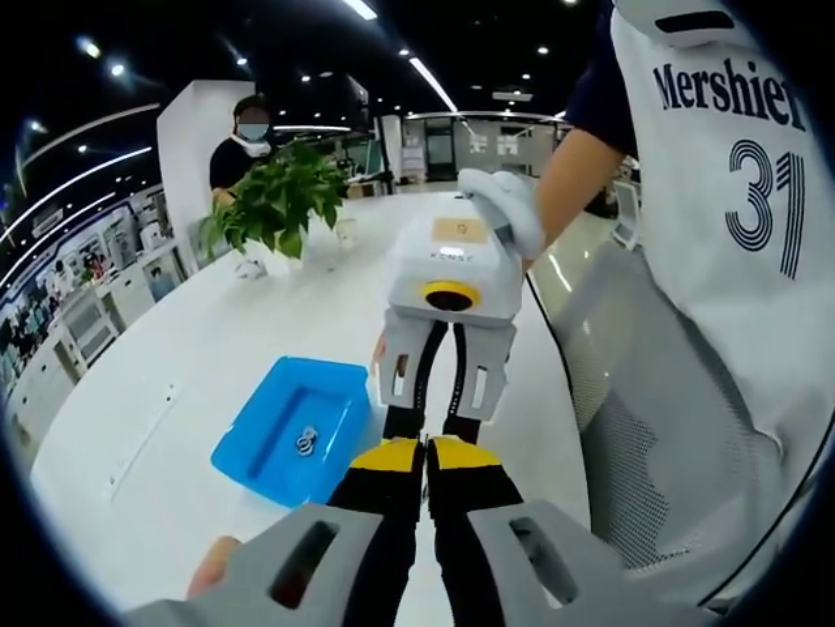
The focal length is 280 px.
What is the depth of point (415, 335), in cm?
17.7
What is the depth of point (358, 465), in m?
0.081
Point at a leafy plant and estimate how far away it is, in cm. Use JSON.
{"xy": [296, 183], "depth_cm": 51.0}
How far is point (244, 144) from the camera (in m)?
1.022
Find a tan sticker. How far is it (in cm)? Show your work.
Position in the image: (448, 229)
Edges: (432, 231), (487, 231)
Size in pixels = 487 - 432 = 55 px
True size ≈ 2.6 cm
Depth = focal length * true size / size in pixels = 280 * 2.6 / 55 = 13.2 cm
